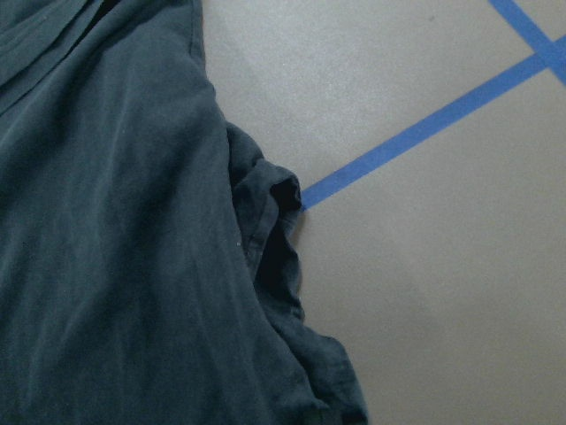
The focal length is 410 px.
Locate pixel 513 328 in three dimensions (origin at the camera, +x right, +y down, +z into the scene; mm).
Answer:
(100, 51, 179)

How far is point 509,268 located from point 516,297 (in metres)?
0.01

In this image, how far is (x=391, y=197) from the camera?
7.94 inches

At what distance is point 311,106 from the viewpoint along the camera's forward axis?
0.727ft

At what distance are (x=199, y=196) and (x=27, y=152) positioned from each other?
11.1cm

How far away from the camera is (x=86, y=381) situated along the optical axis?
20.1cm

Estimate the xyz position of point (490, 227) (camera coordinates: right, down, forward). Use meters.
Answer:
(0.096, 0.007, 0.190)

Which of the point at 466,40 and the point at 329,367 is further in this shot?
the point at 466,40

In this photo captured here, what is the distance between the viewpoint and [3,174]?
0.753 ft

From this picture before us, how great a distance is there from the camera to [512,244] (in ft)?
0.61

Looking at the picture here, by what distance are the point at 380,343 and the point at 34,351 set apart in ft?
0.57

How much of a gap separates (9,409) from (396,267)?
0.21 meters

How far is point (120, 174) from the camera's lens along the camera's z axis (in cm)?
20.6

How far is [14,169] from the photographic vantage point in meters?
0.23

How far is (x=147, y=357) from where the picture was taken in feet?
0.65

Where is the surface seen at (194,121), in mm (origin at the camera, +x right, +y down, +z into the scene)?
(-45, -45, 204)

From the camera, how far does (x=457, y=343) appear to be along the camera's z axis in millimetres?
182

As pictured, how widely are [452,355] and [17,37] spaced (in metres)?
0.31

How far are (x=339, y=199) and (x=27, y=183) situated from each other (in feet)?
0.58

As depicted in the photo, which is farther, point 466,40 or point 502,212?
point 466,40

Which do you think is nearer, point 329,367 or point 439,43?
point 329,367
